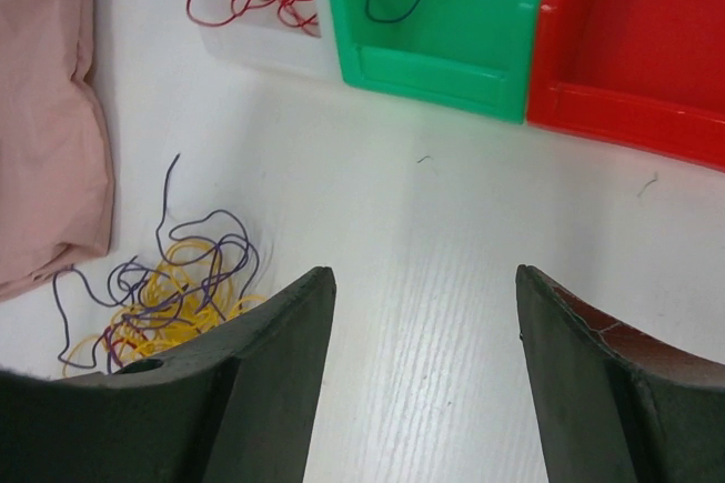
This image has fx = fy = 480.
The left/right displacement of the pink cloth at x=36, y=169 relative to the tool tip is 0.34 m to the left.
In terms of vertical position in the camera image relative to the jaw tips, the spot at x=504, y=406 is further down.
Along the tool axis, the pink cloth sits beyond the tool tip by 0.22 m.
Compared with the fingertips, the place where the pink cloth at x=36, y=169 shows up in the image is higher.
